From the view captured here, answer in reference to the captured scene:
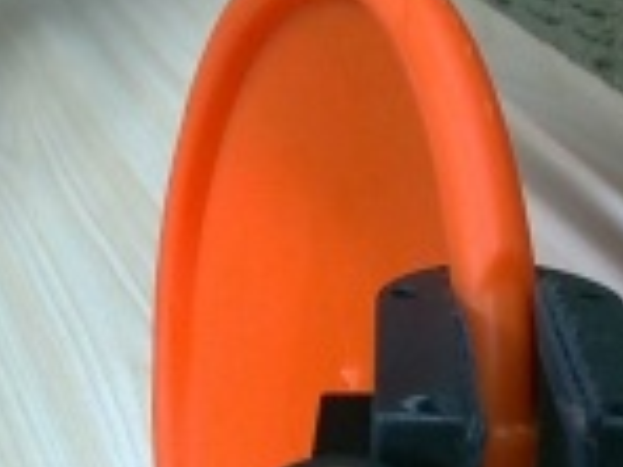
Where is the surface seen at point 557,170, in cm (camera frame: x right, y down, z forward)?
(7.7, -2.0, 28.3)

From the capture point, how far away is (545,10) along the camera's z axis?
11.69 inches

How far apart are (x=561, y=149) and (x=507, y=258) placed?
0.20m

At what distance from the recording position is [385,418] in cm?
7.6

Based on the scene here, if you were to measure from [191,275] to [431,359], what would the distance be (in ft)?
0.57

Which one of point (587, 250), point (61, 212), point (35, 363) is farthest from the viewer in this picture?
point (61, 212)

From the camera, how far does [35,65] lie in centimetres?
44.9

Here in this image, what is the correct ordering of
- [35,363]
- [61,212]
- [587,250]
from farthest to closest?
1. [61,212]
2. [35,363]
3. [587,250]

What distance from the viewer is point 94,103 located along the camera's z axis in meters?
0.41

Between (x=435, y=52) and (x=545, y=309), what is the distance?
0.152ft

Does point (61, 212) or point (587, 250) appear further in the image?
point (61, 212)

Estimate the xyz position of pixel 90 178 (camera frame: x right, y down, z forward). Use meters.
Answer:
(-0.089, -0.022, 0.385)

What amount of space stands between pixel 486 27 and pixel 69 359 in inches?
7.55

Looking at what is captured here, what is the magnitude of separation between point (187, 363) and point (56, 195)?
0.16 metres

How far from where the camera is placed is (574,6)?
27.8 centimetres

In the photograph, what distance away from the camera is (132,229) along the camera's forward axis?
0.36 metres

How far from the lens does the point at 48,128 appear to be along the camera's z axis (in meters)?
0.42

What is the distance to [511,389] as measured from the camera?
91 millimetres

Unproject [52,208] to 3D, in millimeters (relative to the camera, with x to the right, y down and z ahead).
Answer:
(-104, -10, 385)

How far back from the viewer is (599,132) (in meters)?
0.28

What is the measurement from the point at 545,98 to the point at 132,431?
0.573ft
